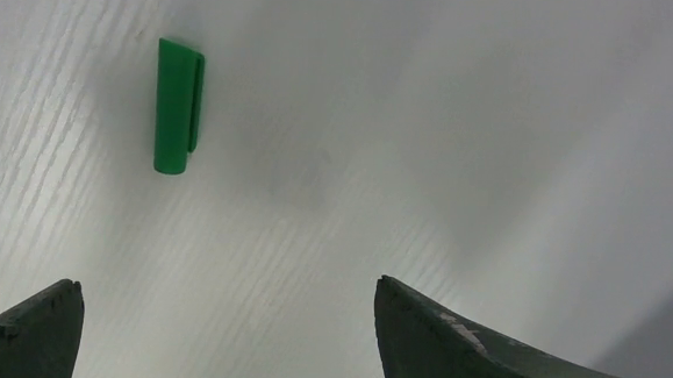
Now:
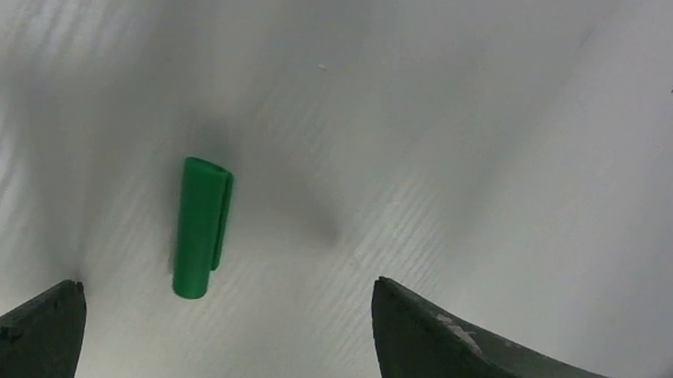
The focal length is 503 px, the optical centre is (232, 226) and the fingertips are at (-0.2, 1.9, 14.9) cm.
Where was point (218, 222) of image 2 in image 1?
[192, 101]
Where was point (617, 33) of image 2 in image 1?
out of view
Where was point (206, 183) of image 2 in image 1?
[179, 58]
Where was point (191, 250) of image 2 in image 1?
[166, 125]
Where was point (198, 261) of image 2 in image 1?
[174, 137]
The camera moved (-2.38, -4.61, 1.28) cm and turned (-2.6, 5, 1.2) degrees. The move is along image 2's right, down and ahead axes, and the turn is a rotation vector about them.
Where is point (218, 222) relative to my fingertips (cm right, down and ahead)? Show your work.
In image 1: (192, 101)
Lens distortion: small
Corrected for the turn = (192, 101) rotated by (2.6, -5, -1.2) degrees = (144, 76)
Parallax in y = 76 − 222 = -146 px
Pixels from centre = 76 − 226 = -150 px
Depth = (focal length × move down − pixels from centre × move ahead) / parallax = (503 × (-4.61) − (-150) × 1.28) / (-146) = (-2318.83 − (-192)) / (-146) = -2126.83 / (-146) = 14.6 cm
Right of the camera = (x − centre x) × depth / focal length = (218 − 232) × 14.6 / 503 = -0.4 cm
Down from the camera = (y − centre y) × depth / focal length = (222 − 226) × 14.6 / 503 = -0.1 cm
Offset = (right, down, depth) − fingertips = (-0.4, -0.1, 14.6) − (-0.2, 1.9, 14.9) = (-0.2, -2.0, -0.3) cm
Between the fingers? maybe
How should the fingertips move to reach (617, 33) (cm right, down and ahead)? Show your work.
In image 1: out of view, so can't triangulate
Depth by eye ≈ 14.4 cm
Right of the camera ≈ 11.2 cm
Down from the camera ≈ -5.6 cm
Offset = (right, down, depth) − fingertips = (11.2, -5.6, 14.4) − (-0.2, 1.9, 14.9) = (11.4, -7.5, -0.5) cm
Between the fingers? no
